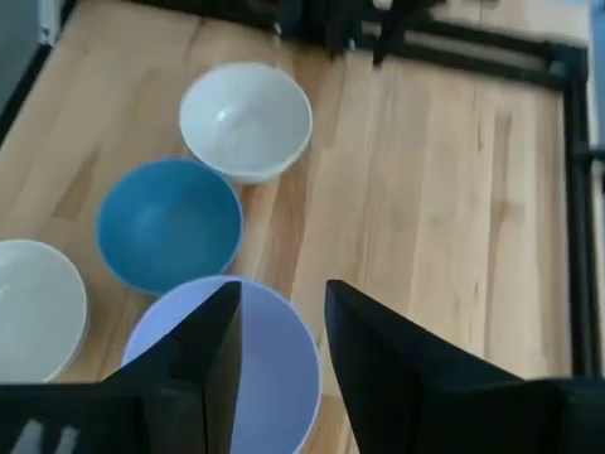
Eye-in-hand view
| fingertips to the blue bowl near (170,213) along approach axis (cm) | 36 |
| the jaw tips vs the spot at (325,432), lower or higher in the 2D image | higher |
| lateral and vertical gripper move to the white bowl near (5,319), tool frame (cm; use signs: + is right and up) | (-26, -18) |
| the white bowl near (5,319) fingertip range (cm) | 41 |
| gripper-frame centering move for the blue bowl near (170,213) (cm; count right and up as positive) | (-10, -10) |
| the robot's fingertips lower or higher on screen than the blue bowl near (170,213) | lower |
